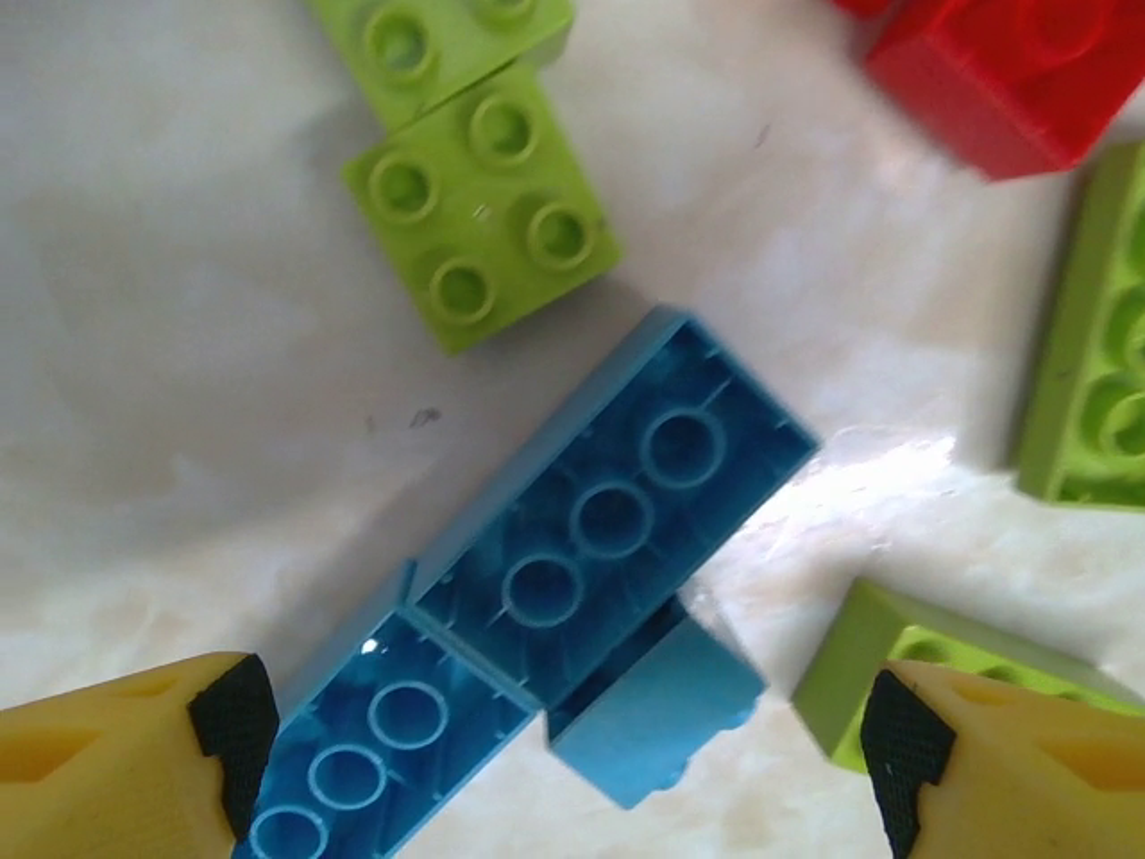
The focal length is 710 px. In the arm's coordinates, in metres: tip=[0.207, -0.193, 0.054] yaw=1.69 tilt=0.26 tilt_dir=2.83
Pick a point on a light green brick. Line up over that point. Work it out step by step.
Light green brick: at (483, 210)
Spot straight below the gripper: (551, 615)
Gap right in the image ≈ -0.010 m
Gap up in the image ≈ 0.064 m
Image right, in the arm's axes = (cos(yaw), sin(yaw)) = (cos(1.69), sin(1.69)) = (-0.119, 0.993)
Image up, in the arm's axes = (-sin(yaw), cos(yaw)) = (-0.993, -0.119)
Move = gap right * image right + gap up * image up = -0.010 * (-0.119, 0.993) + 0.064 * (-0.993, -0.119) = (-0.062, -0.018) m
Goal = tip + move = (0.207, -0.193) + (-0.062, -0.018) = (0.145, -0.211) m
Length of the move = sqrt((-0.062)^2 + (-0.018)^2) = 0.065 m
Lined up before moving (within 0.02 m)? 0.065 >= 0.02, so no
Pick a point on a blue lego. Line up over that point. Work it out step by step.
Blue lego: at (670, 688)
Spot straight below the gripper: (551, 615)
Gap right in the image ≈ 0.020 m
Gap up in the image ≈ -0.011 m
Image right, in the arm's axes = (cos(yaw), sin(yaw)) = (cos(1.69), sin(1.69)) = (-0.119, 0.993)
Image up, in the arm's axes = (-sin(yaw), cos(yaw)) = (-0.993, -0.119)
Move = gap right * image right + gap up * image up = 0.020 * (-0.119, 0.993) + (-0.011) * (-0.993, -0.119) = (0.009, 0.021) m
Goal = tip + move = (0.207, -0.193) + (0.009, 0.021) = (0.216, -0.172) m
Length of the move = sqrt(0.009^2 + 0.021^2) = 0.023 m
Lined up before moving (within 0.02 m)? 0.023 >= 0.02, so no
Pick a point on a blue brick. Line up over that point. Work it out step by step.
Blue brick: at (403, 725)
Spot straight below the gripper: (551, 615)
Gap right in the image ≈ -0.025 m
Gap up in the image ≈ -0.021 m
Image right, in the arm's axes = (cos(yaw), sin(yaw)) = (cos(1.69), sin(1.69)) = (-0.119, 0.993)
Image up, in the arm's axes = (-sin(yaw), cos(yaw)) = (-0.993, -0.119)
Move = gap right * image right + gap up * image up = -0.025 * (-0.119, 0.993) + (-0.021) * (-0.993, -0.119) = (0.024, -0.022) m
Goal = tip + move = (0.207, -0.193) + (0.024, -0.022) = (0.231, -0.215) m
Length of the move = sqrt(0.024^2 + (-0.022)^2) = 0.033 m
Lined up before moving (within 0.02 m)? 0.033 >= 0.02, so no
